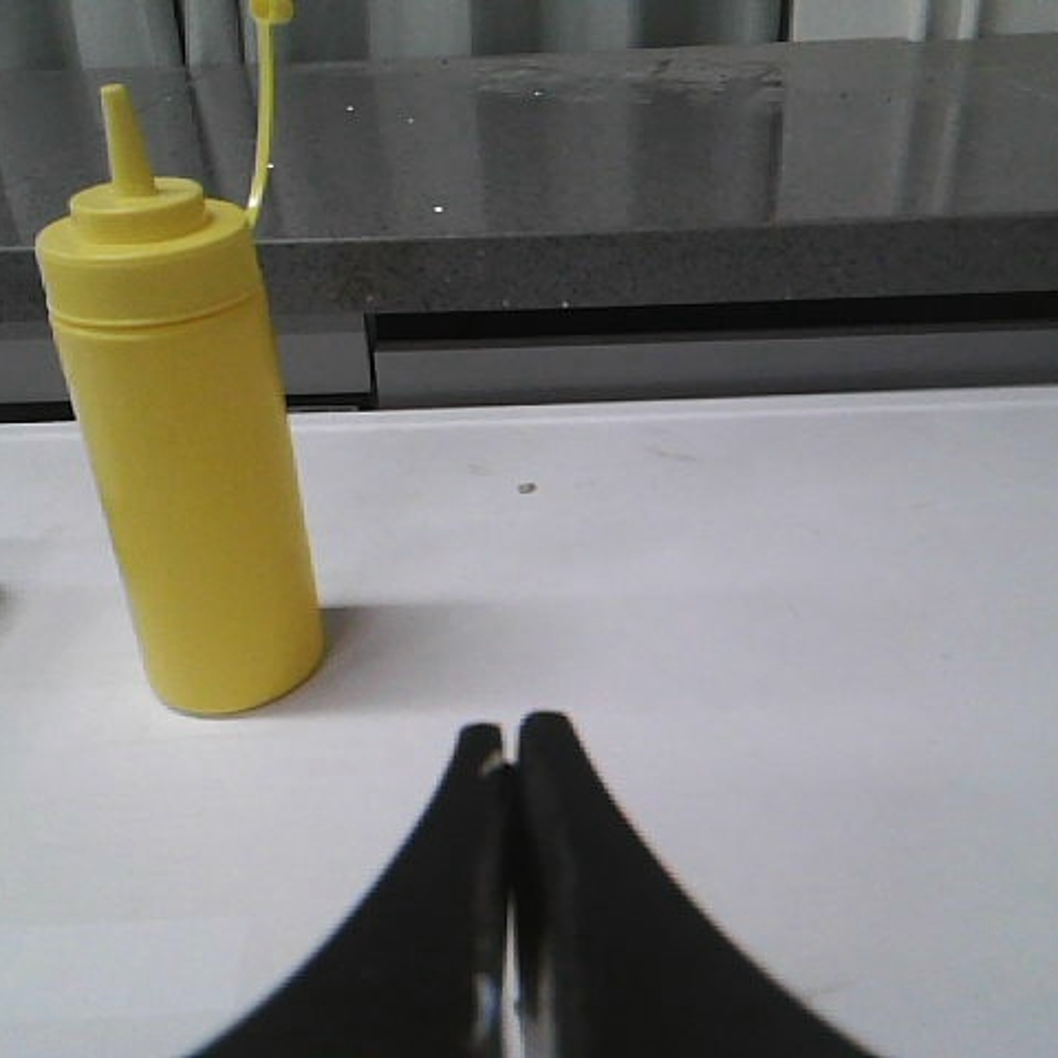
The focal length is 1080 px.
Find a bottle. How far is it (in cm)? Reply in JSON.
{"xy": [150, 270], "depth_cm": 29.8}
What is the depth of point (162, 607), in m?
0.35
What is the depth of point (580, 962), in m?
0.07
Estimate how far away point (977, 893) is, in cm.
30.1
